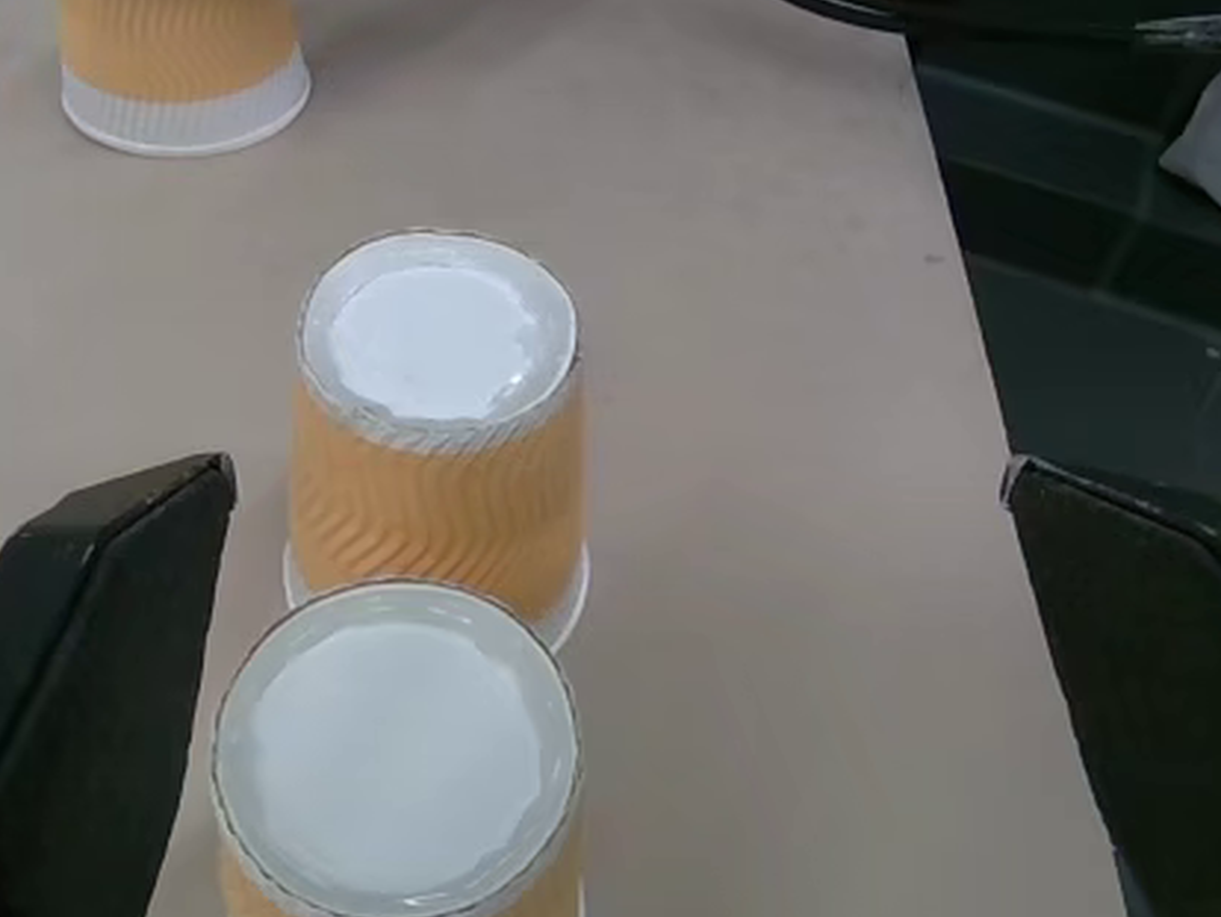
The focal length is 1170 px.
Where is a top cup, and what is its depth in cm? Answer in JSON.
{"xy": [440, 470], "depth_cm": 21.0}
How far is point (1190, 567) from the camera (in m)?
0.08
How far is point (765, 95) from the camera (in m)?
0.41
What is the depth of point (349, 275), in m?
0.22
